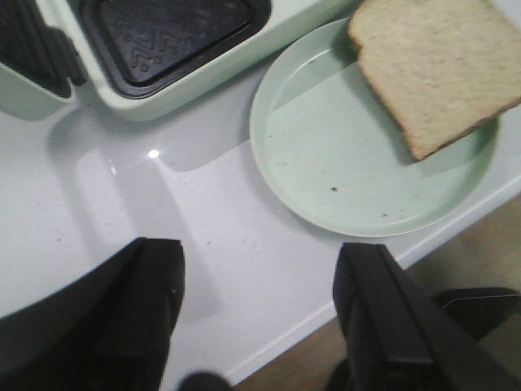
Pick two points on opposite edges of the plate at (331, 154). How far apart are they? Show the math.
True span ≈ 17.9 cm
Edge pixels: (263, 79), (457, 206)
Span in pixels = √((457 - 263)² + (206 - 79)²) = 232 px
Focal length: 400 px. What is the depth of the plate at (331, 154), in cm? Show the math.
Distance from the camera = focal length × true span / span in pixels = 400 × 17.9 / 232 = 30.9 cm
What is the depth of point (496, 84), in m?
0.289
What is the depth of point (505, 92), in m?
0.286
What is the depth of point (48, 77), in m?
0.256
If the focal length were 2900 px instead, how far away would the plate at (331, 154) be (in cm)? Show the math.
Distance from the camera = focal length × true span / span in pixels = 2900 × 17.9 / 232 = 223.7 cm
